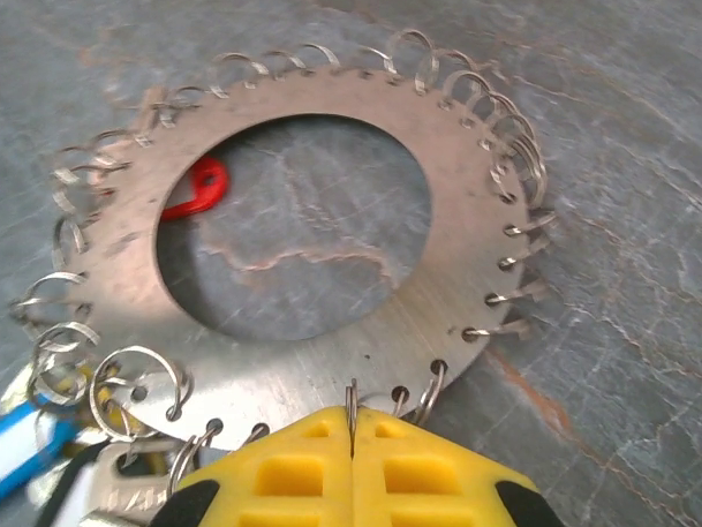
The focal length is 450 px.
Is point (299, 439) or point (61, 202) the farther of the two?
point (61, 202)

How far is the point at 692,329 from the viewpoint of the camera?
0.124m

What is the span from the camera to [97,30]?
211 mm

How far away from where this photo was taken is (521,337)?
12.8 cm

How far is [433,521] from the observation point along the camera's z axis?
5.9 centimetres

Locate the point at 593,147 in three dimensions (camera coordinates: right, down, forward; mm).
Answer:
(83, -40, 153)

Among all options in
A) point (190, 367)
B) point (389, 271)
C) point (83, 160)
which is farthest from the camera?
point (83, 160)

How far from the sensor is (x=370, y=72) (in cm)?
16.8

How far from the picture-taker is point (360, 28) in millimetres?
192

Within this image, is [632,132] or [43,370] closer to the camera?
[43,370]

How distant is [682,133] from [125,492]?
20.3 centimetres

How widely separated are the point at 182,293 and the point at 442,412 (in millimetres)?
88

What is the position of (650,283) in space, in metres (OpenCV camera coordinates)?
(0.088, 0.006, 0.130)

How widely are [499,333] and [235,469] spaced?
8.5cm

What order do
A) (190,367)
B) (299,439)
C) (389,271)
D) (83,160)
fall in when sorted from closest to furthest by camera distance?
(299,439), (190,367), (389,271), (83,160)

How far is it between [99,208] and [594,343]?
15.9cm

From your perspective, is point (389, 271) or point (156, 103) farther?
point (156, 103)

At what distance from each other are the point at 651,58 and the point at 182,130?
178 mm

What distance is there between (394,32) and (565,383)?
152mm

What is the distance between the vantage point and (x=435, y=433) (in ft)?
0.392

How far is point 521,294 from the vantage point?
129 millimetres

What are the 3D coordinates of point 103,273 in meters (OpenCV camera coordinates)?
(-0.075, 0.003, 0.137)

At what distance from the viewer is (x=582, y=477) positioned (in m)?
0.111
